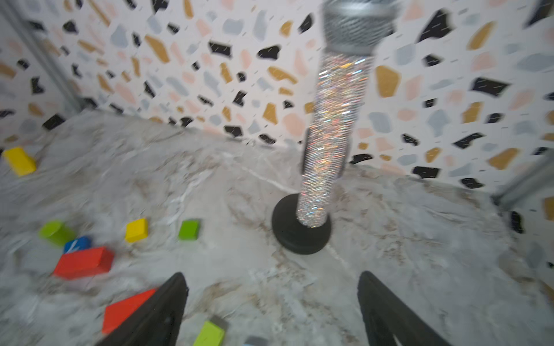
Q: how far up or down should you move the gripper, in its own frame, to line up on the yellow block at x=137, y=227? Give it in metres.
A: 0.151 m down
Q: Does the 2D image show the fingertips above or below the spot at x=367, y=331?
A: above
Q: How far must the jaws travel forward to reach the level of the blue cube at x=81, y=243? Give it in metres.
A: 0.182 m
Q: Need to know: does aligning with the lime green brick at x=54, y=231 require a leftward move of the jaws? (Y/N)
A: Y
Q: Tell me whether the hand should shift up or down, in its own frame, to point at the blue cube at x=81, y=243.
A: down
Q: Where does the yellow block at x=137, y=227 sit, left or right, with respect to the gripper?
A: left
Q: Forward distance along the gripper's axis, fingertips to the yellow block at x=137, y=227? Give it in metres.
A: 0.207 m
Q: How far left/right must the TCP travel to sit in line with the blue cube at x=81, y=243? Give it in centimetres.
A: 31.8 cm to the left
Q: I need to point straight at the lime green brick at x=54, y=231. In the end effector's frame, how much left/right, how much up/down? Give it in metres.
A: 0.350 m to the left and 0.135 m down
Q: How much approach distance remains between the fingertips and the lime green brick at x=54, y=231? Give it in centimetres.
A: 18.2 cm
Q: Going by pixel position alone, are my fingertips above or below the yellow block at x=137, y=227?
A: below
